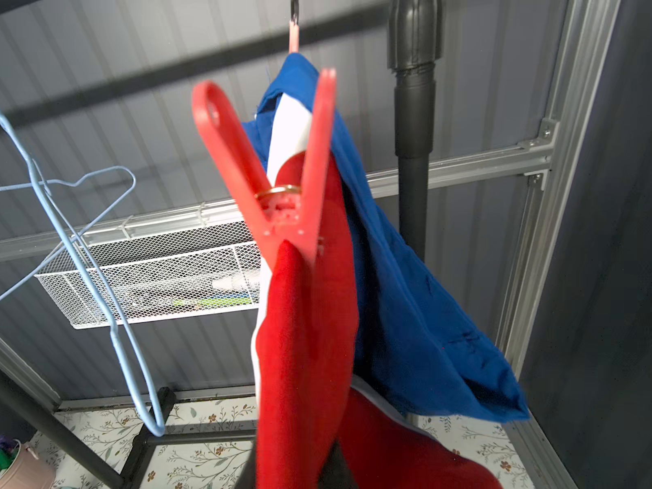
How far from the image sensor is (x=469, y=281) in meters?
0.56

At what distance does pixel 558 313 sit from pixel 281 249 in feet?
1.86

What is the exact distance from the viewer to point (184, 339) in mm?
631

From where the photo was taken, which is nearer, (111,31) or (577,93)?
(111,31)

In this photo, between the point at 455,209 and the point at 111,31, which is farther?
the point at 455,209

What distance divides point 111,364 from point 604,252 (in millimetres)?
1004

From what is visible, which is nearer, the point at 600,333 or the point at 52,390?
the point at 600,333

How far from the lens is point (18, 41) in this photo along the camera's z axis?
0.32 metres

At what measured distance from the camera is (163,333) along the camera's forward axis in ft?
2.03

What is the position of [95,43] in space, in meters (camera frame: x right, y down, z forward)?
(-0.308, -0.250, 0.332)

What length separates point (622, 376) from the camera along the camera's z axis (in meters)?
0.40

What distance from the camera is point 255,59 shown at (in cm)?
35.7

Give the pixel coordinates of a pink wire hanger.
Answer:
[294, 36]

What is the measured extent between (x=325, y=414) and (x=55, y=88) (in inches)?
21.36

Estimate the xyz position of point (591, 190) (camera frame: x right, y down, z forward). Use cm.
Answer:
(34.8, -6.7, 40.0)

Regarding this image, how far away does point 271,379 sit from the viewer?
64mm

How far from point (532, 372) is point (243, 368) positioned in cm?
62.8

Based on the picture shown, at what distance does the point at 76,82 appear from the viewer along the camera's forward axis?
1.155ft

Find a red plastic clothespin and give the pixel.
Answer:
(284,219)
